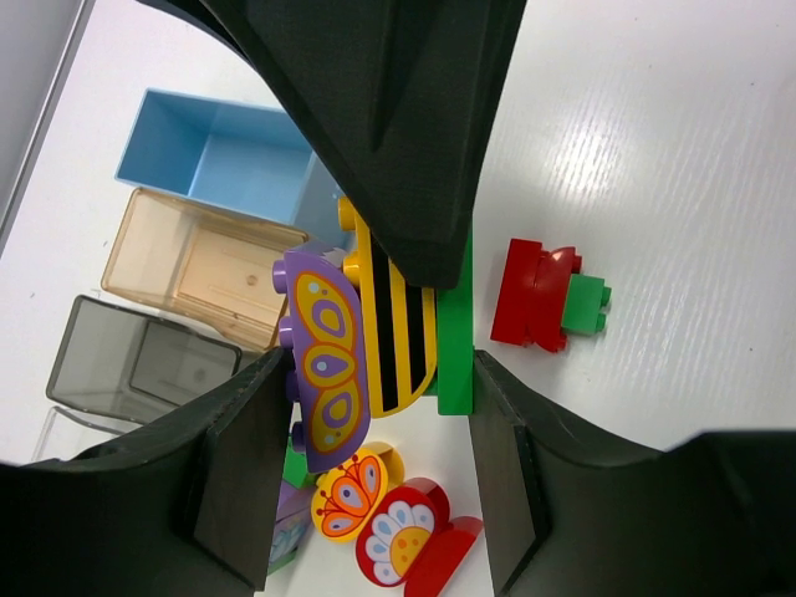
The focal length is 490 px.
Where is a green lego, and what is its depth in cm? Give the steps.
Location: (587, 295)
Endpoints: (581, 333), (591, 276)
Apparent size = √((591 - 581)² + (333 - 276)²) = 58 px
Real size ≈ 3.4 cm
Depth = focal length × real size / apparent size = 490 × 3.4 / 58 = 28.7 cm
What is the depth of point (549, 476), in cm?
6.7
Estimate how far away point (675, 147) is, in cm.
30.4
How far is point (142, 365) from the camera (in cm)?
41.4
